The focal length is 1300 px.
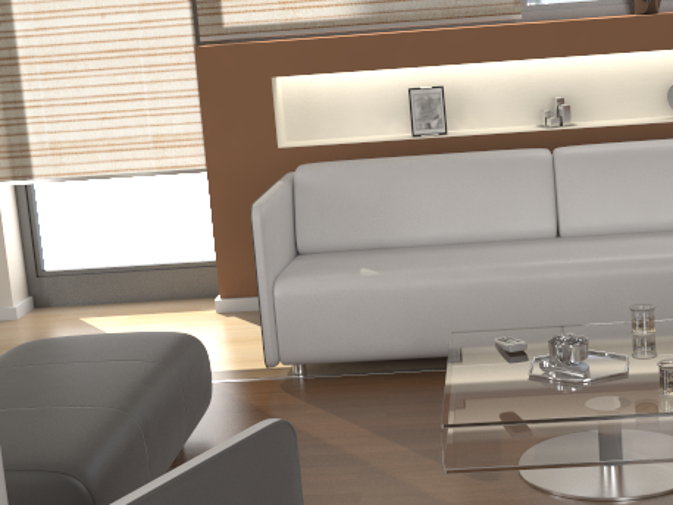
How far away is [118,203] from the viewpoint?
20.8 ft

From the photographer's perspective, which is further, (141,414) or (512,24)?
(512,24)

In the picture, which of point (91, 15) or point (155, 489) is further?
point (91, 15)

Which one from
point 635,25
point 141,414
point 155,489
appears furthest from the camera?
point 635,25

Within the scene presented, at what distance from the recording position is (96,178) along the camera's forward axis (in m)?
6.03

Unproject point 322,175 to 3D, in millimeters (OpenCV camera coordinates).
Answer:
(-54, -313, 5283)

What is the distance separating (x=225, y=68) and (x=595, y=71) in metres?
1.67

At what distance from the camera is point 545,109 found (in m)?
5.90

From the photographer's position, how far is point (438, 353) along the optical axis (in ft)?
15.4

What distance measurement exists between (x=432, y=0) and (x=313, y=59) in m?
0.58

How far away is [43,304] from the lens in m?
6.42

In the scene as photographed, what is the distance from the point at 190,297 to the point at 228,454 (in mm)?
4260

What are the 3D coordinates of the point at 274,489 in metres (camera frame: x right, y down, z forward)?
(-0.10, 0.40, 2.21)

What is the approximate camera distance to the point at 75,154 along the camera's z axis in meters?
6.02

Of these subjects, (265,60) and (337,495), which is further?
(265,60)

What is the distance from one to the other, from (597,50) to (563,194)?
82 centimetres

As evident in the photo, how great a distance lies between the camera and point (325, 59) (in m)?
5.73

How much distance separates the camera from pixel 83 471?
3123mm

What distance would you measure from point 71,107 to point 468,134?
1799 millimetres

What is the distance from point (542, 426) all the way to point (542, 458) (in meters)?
0.08

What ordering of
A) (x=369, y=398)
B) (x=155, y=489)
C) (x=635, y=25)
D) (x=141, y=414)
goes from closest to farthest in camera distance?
1. (x=155, y=489)
2. (x=141, y=414)
3. (x=369, y=398)
4. (x=635, y=25)

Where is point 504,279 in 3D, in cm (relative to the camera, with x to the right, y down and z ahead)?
(60, 10, 461)

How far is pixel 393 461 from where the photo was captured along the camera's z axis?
387cm
